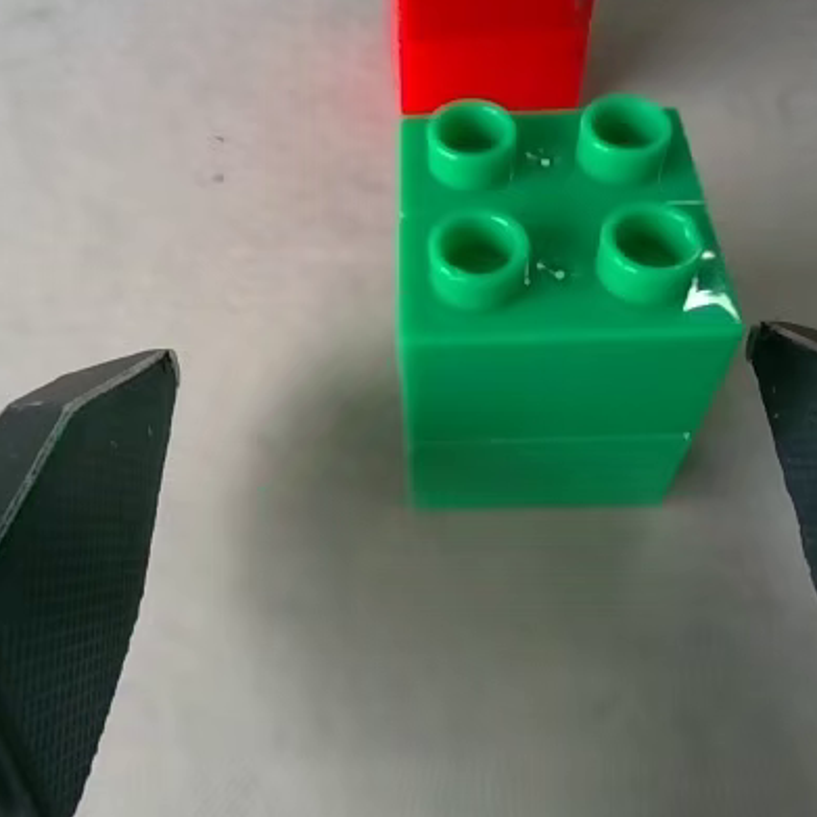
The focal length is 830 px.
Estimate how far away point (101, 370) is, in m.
0.090
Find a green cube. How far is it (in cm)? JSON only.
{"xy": [573, 329], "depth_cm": 8.6}
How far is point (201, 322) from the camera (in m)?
0.140
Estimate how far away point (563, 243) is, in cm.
9.3
